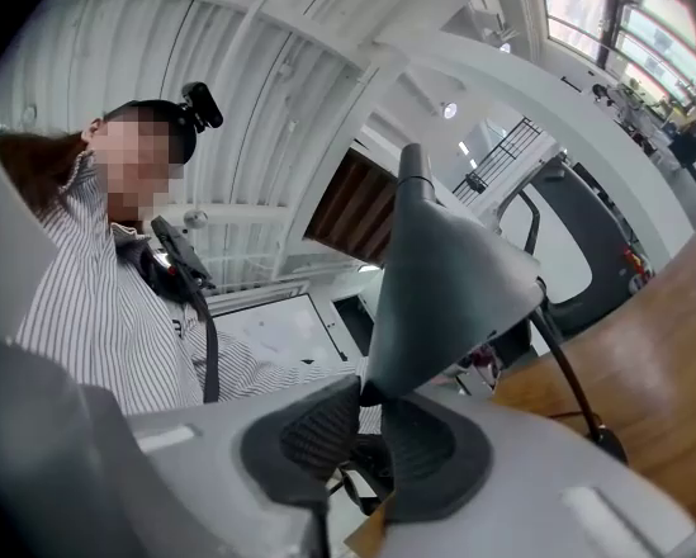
Prompt: depth from camera for the spot at (x=457, y=128)
No need to be exact.
Response: roughly 4.7 m

Prompt: depth from camera for the spot at (x=292, y=188)
No need to be exact.
Response: roughly 2.1 m

Prompt: depth from camera for the spot at (x=297, y=254)
No need to be exact.
Response: roughly 2.7 m

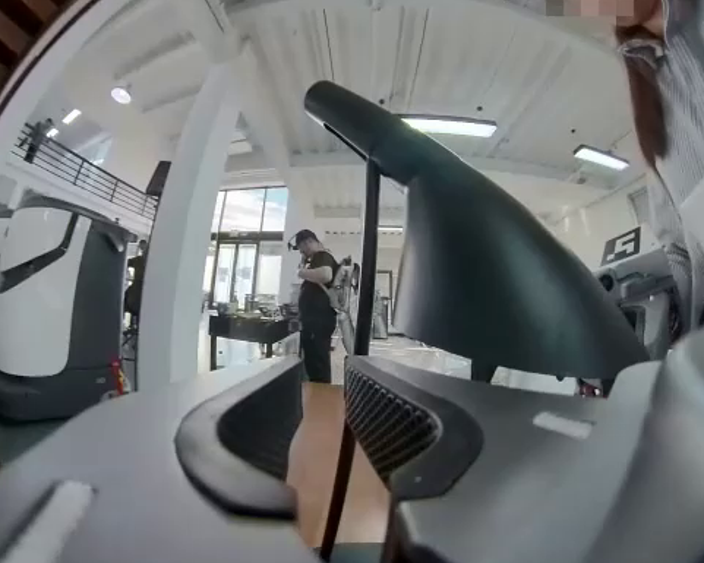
Prompt: depth from camera for the spot at (x=252, y=331)
No need to be exact.
Response: roughly 1.4 m

Prompt: depth from camera for the spot at (x=493, y=170)
No need to be exact.
Response: roughly 2.6 m

Prompt: depth from camera for the spot at (x=318, y=272)
No need to be exact.
Response: roughly 1.6 m

